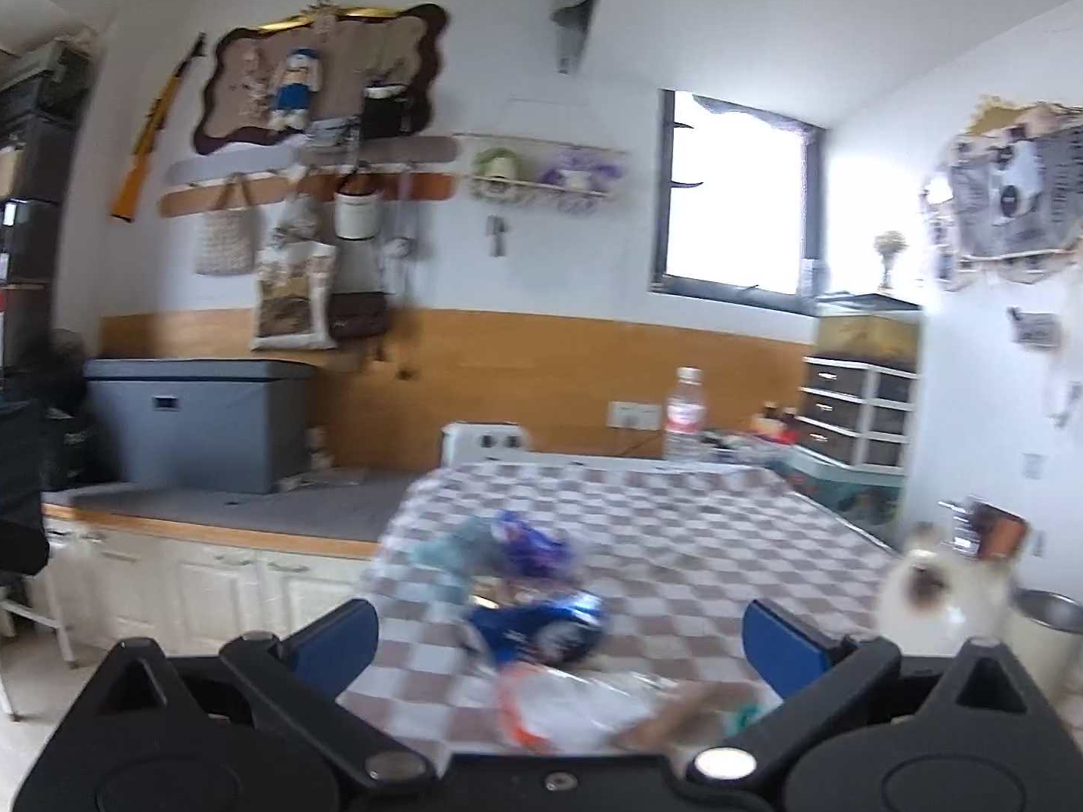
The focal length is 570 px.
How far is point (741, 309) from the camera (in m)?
1.82
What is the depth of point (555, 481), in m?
0.96
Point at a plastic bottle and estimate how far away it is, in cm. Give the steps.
Position in the image: (685, 406)
Edges: (680, 460), (690, 368)
Size in the image = sqrt((690 - 680)^2 + (460 - 368)^2) = 93 px
Real size: about 17.3 cm
Distance = focal length * real size / size in the image = 570 * 17.3 / 93 = 106.0 cm
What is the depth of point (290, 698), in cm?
6.8
